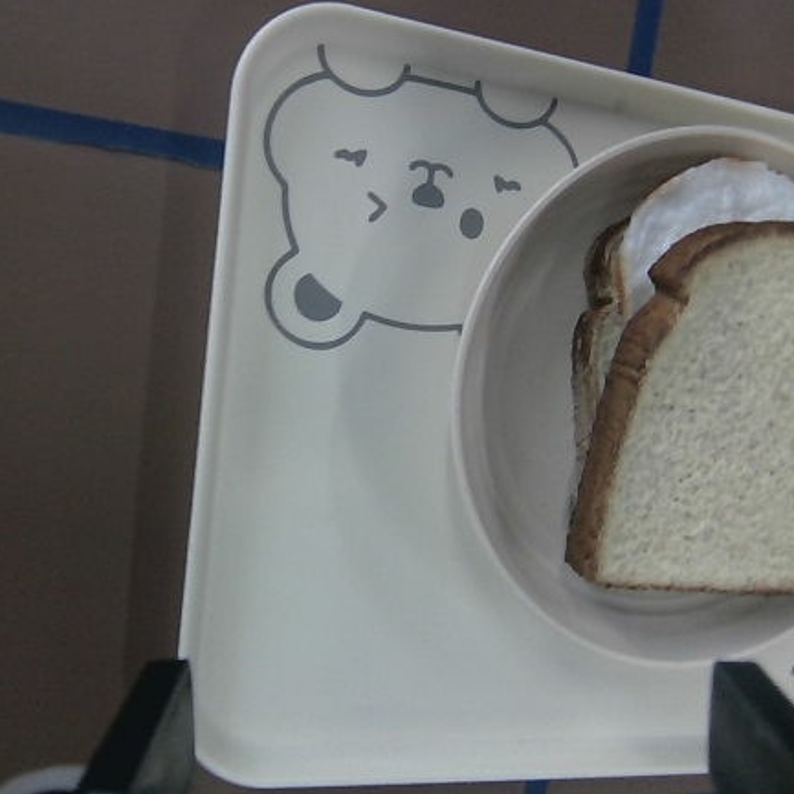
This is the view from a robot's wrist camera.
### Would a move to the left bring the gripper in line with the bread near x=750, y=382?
No

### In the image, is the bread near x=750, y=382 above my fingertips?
Yes

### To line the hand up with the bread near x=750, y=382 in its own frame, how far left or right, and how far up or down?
113 millimeters to the right / 41 millimeters up

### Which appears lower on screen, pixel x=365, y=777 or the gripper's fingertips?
Pixel x=365, y=777

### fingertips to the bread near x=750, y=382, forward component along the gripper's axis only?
135 millimeters

